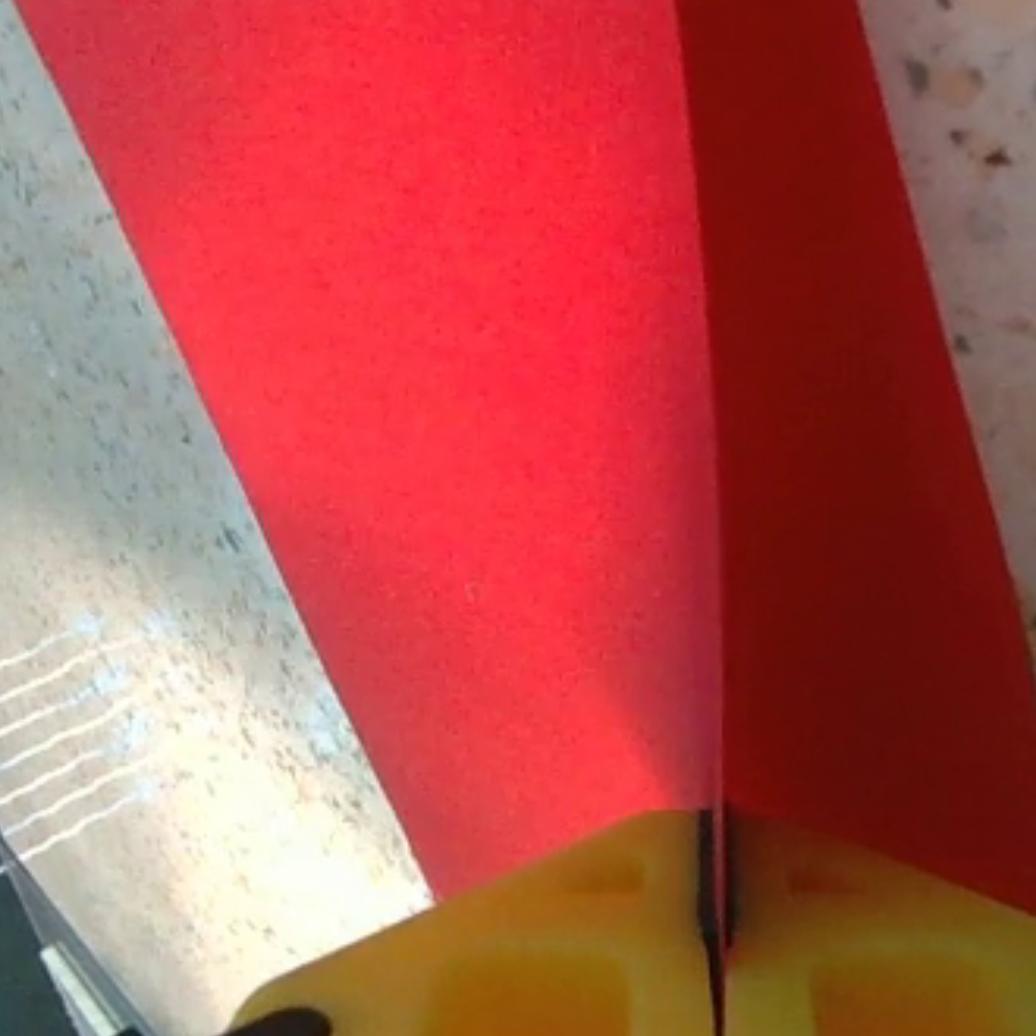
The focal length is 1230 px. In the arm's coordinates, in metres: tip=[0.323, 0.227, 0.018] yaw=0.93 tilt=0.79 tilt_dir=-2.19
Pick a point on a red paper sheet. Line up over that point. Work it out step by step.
Red paper sheet: pixel (469, 92)
Spot straight below the gripper: (804, 810)
Offset right in the picture ≈ -0.033 m
Offset up in the picture ≈ 0.053 m
Picture right, in the arm's axes = (cos(yaw), sin(yaw)) = (cos(0.93), sin(0.93)) = (0.598, 0.802)
Picture up, in the arm's axes = (-sin(yaw), cos(yaw)) = (-0.802, 0.598)
Move = offset right × picture right + offset up × picture up = -0.033 × (0.598, 0.802) + 0.053 × (-0.802, 0.598) = (-0.062, 0.005) m
New position = tip + move = (0.323, 0.227) + (-0.062, 0.005) = (0.261, 0.232) m
Length of the move = √((-0.062)² + 0.005²) = 0.062 m
Lined up before the move (within 0.02 m)? 0.062 ≥ 0.02, so no
